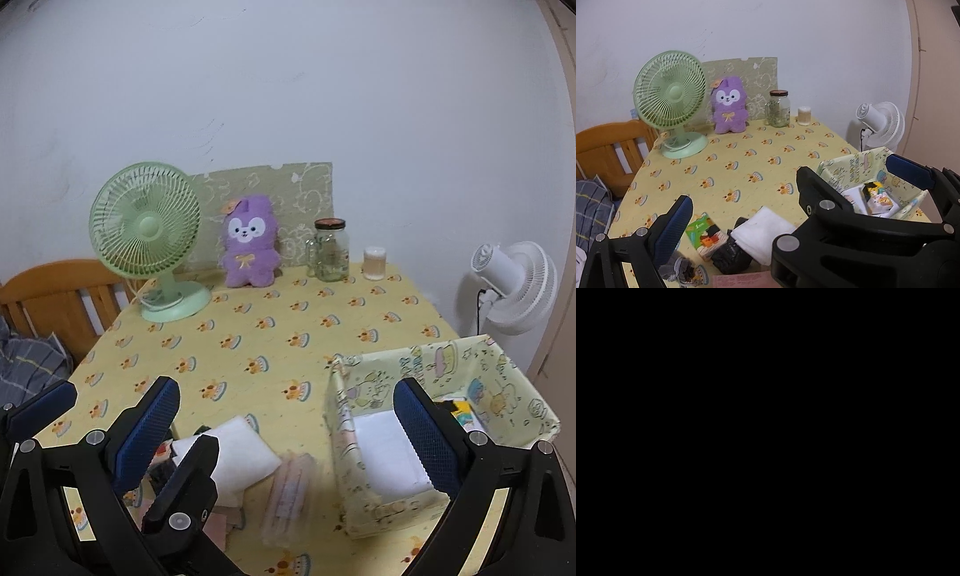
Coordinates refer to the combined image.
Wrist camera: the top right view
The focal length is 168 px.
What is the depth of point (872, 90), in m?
0.777
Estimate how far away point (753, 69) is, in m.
0.635
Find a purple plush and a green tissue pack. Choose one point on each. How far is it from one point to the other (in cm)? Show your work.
Purple plush: at (729, 106), depth: about 59.1 cm
Green tissue pack: at (706, 235), depth: about 23.7 cm
Difference in the image plane: about 29.8 cm
Depth difference = 59.1 - 23.7 = 35.4 cm
Total distance = sqrt(difference in the image plane^2 + depth difference^2) = sqrt(29.8^2 + 35.4^2) = 46.3 cm
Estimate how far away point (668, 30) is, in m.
0.473
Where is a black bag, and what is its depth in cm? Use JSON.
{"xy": [731, 256], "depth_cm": 20.2}
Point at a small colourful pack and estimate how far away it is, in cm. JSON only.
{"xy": [878, 198], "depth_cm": 25.0}
